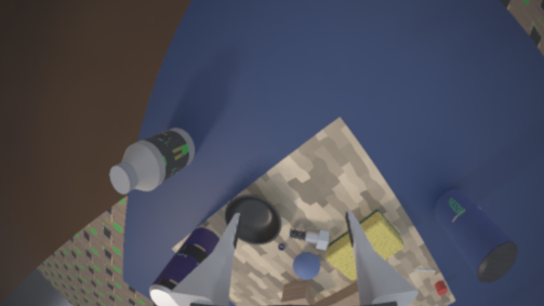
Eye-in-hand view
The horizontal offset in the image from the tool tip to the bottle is 15 centimetres to the left.
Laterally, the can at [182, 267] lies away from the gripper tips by 14 centimetres to the left.
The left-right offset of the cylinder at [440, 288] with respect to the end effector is 24 centimetres to the right.
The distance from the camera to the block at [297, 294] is 33 centimetres.
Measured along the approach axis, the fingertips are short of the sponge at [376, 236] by 8 centimetres.
